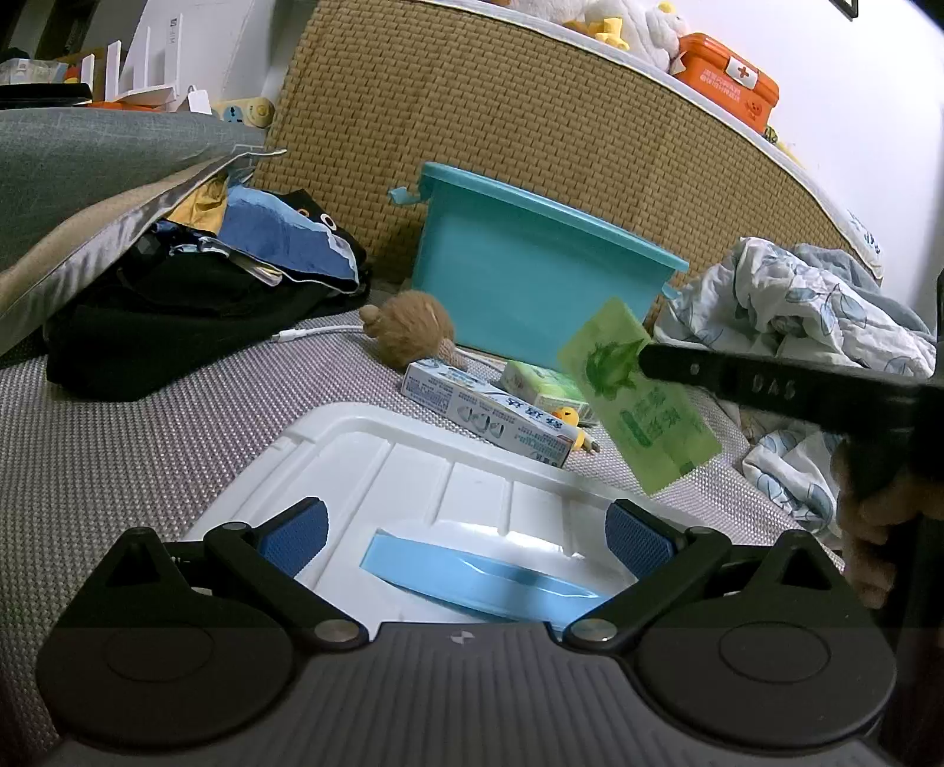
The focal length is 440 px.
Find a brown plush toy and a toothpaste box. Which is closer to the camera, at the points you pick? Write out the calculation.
Brown plush toy: pixel (411, 328), depth ~ 31.7 cm
Toothpaste box: pixel (502, 419), depth ~ 27.9 cm
Compare the depths: 27.9 < 31.7
Closer: toothpaste box
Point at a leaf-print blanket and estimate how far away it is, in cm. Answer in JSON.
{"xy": [761, 302], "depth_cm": 40.4}
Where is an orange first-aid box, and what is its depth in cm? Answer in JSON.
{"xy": [706, 65], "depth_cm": 48.7}
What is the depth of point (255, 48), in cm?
49.1
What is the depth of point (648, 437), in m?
0.211
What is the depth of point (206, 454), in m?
0.190
